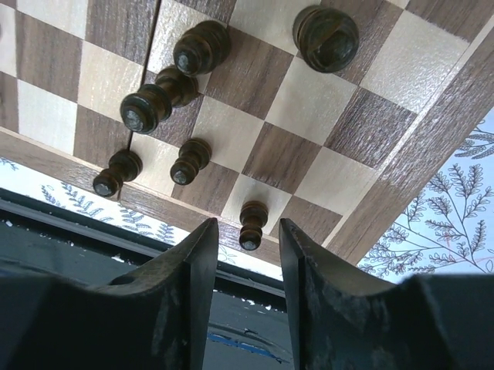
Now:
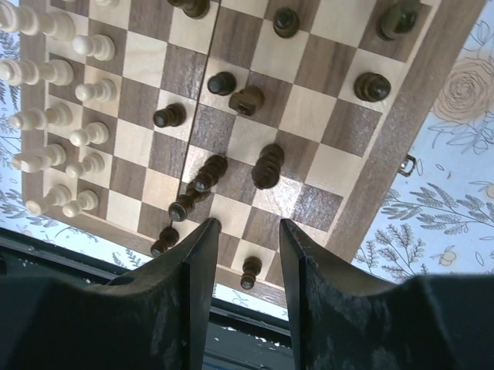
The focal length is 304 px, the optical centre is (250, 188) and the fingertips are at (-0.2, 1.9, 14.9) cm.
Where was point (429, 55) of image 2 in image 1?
out of view
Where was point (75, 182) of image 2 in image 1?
out of view
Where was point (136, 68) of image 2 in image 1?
out of view
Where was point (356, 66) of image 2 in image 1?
out of view
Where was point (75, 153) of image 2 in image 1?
out of view
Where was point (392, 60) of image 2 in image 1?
out of view
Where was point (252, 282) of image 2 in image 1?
[258, 240]
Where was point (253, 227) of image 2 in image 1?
[263, 155]
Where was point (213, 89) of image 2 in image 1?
out of view
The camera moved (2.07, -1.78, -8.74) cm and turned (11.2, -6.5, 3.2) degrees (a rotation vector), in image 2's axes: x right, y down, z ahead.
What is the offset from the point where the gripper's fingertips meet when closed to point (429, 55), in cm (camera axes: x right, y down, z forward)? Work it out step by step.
Match in image 1: out of view, so can't triangulate
Estimated depth ~ 17.4 cm
Right of the camera ~ 10.4 cm
Down from the camera ~ -7.8 cm
Offset = (right, down, depth) - fingertips = (10.4, -7.8, 17.4) - (-0.2, 1.9, 14.9) = (10.6, -9.7, 2.5) cm
Would closing now pinch that exact spot? no
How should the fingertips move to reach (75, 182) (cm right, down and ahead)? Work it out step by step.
Match in image 1: out of view, so can't triangulate
Estimated depth ~ 25.4 cm
Right of the camera ~ -14.8 cm
Down from the camera ~ -0.5 cm
Offset = (right, down, depth) - fingertips = (-14.8, -0.5, 25.4) - (-0.2, 1.9, 14.9) = (-14.6, -2.4, 10.5) cm
Would closing now pinch that exact spot? no
